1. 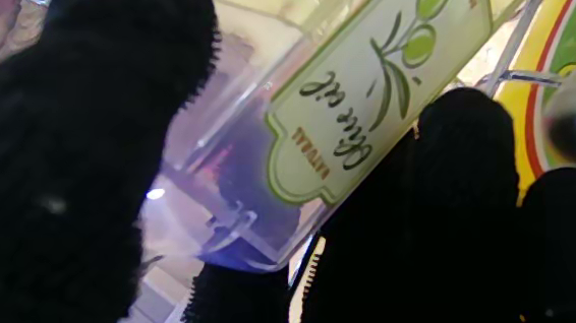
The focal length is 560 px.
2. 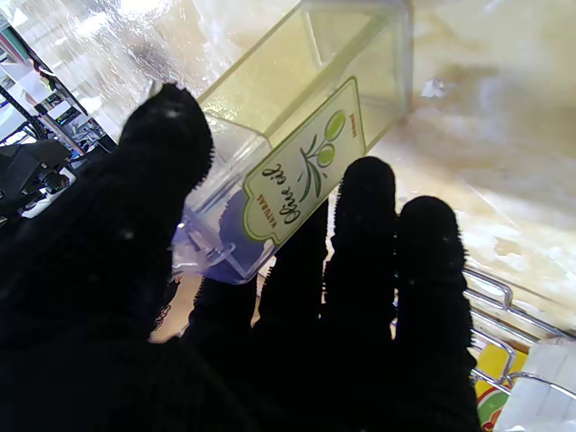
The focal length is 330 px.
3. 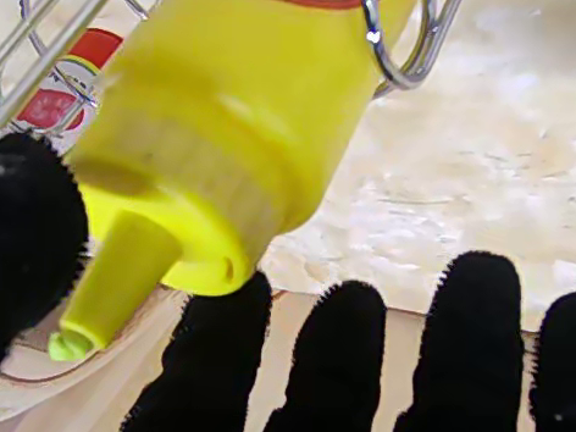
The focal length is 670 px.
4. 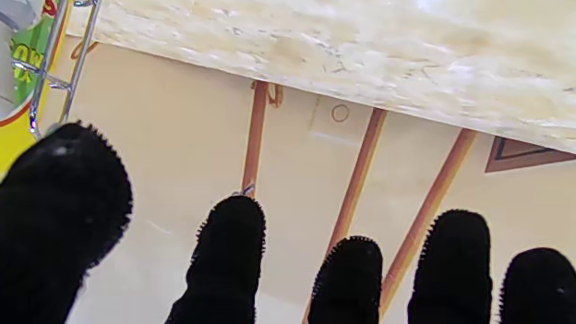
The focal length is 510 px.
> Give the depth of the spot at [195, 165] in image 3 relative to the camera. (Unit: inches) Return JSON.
{"estimate_in": 4.1}
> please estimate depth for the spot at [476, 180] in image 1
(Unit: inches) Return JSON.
{"estimate_in": 4.2}
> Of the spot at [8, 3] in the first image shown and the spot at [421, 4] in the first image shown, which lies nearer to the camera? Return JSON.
{"estimate": "spot at [421, 4] in the first image shown"}
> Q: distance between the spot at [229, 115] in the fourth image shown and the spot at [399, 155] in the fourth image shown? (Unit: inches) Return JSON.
{"estimate_in": 5.7}
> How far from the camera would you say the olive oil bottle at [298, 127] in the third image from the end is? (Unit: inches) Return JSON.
{"estimate_in": 4.0}
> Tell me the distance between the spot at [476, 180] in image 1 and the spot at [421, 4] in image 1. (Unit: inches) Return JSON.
{"estimate_in": 1.4}
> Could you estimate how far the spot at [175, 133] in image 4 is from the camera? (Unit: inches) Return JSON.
{"estimate_in": 17.3}
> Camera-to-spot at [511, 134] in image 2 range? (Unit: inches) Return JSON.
{"estimate_in": 4.6}
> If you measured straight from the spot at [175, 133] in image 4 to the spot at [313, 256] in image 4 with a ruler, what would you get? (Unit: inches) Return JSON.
{"estimate_in": 6.3}
